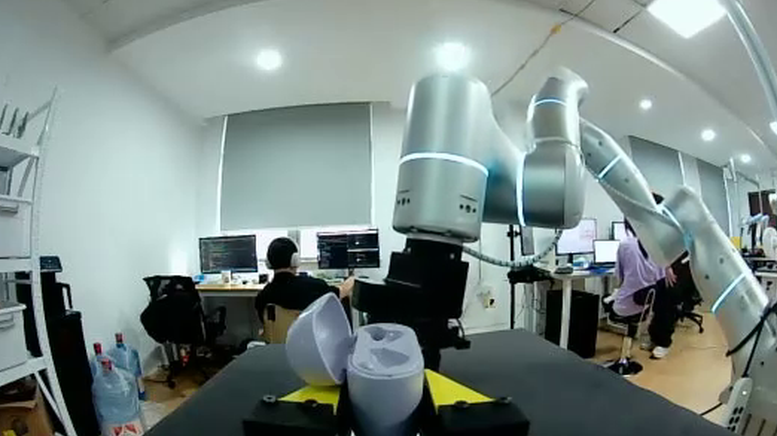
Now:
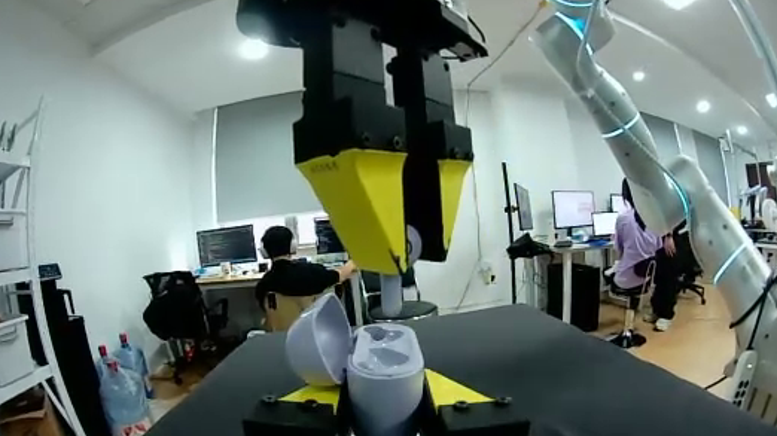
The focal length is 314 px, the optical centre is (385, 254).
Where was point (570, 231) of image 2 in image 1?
[571, 258]
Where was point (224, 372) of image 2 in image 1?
[223, 381]
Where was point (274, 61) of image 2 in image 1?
[288, 73]
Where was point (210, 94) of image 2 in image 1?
[221, 101]
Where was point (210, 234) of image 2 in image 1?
[212, 241]
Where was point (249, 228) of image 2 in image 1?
[251, 238]
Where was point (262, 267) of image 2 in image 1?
[263, 278]
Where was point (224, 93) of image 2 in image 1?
[235, 100]
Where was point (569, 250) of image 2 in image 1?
[569, 277]
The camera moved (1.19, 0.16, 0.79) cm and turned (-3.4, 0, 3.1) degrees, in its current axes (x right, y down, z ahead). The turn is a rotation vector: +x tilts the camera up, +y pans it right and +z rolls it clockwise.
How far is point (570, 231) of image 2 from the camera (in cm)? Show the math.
Match in image 1: (571, 258)
Lens distortion: too large to triangulate
Estimated depth ≈ 256.6 cm
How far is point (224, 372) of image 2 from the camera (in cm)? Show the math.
Match in image 1: (223, 381)
Lens distortion: too large to triangulate
Estimated depth ≈ 46.6 cm
